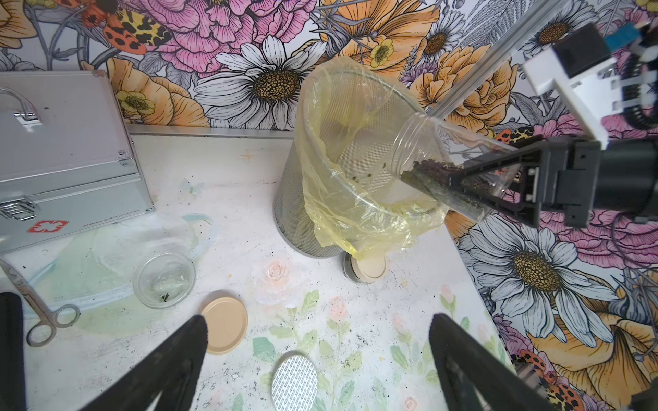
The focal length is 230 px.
Prompt: Work out how the tool tip must move in its own frame to touch the silver-white patterned lid at (295, 375). Tell me briefly.
Response: Move the gripper 2 inches to the left, 13 inches down and 6 inches forward.

Prompt: How far apart are the jaw tips and the metal case at (72, 180)? Tell me briefly.
Response: My estimate: 15 inches.

Prompt: 4 inches forward along the gripper axis — would that still leave it short of the tan lid at (224, 313)? Reply YES or NO.
Response: YES

Prompt: how much do we shift the wrist sideways to center the fingers on the tan lid at (224, 313)
Tell me briefly.
Response: That's 6 inches to the left.

